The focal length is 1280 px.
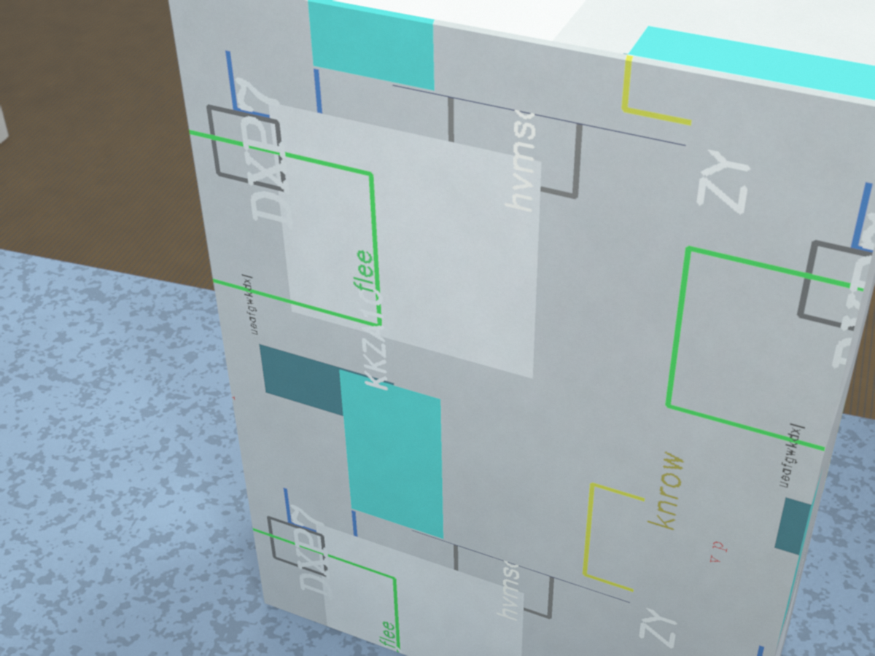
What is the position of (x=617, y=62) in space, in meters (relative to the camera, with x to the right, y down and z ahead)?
(0.036, -0.052, 0.252)

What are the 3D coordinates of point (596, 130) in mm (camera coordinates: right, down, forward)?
(33, -41, 263)

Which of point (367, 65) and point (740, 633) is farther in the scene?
point (740, 633)

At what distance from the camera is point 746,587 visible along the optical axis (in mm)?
324

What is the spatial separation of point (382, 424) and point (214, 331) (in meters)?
0.209

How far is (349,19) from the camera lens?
10.72 inches

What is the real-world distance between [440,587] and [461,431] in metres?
0.067

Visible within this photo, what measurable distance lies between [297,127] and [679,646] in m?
0.174

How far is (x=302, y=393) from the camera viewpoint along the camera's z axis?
352mm

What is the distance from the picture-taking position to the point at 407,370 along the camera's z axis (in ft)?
1.080

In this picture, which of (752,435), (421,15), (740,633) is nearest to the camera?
(421,15)

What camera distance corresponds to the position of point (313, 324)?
0.334 meters

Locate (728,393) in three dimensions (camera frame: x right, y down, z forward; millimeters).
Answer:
(66, 15, 289)

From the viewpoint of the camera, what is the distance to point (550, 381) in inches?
12.22

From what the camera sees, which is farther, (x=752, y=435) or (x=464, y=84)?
(x=752, y=435)

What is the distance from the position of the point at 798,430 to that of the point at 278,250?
0.133m

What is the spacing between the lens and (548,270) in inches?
11.42

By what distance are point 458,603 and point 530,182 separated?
0.502ft

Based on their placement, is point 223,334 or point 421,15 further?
point 223,334

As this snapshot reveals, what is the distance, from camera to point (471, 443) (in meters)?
0.335

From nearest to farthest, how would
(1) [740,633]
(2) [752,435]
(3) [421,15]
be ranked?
(3) [421,15] → (2) [752,435] → (1) [740,633]

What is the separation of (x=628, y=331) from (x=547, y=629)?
0.117 m

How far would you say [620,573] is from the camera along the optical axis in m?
0.341
